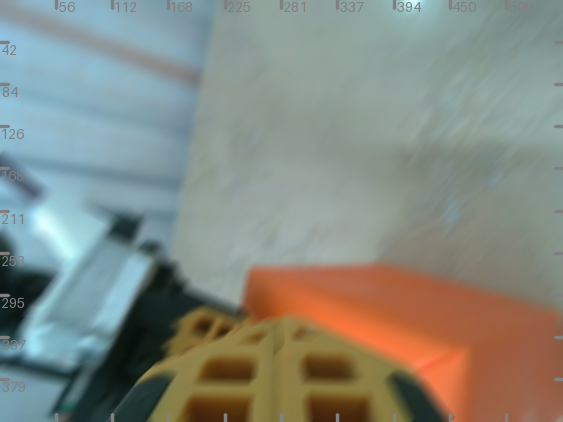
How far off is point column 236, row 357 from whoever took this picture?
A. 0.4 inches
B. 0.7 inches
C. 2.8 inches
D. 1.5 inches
C
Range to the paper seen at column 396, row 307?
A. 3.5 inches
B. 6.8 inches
B
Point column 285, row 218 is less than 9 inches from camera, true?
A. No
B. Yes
A
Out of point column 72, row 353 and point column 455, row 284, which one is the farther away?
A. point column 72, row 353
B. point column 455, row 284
B
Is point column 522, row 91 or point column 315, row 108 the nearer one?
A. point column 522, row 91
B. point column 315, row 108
A
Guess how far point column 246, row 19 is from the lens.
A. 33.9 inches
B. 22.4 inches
B
